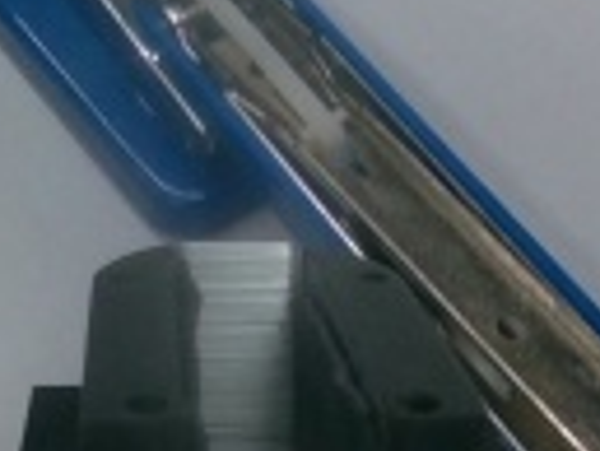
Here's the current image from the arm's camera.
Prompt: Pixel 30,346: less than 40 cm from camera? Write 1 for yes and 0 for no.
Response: 1

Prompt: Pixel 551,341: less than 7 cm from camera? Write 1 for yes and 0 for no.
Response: 0

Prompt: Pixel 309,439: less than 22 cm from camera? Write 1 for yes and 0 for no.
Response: 1

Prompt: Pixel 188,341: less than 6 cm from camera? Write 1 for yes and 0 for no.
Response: 0

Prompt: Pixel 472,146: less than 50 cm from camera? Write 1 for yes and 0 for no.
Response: 1

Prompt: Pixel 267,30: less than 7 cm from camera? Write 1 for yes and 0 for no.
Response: 0

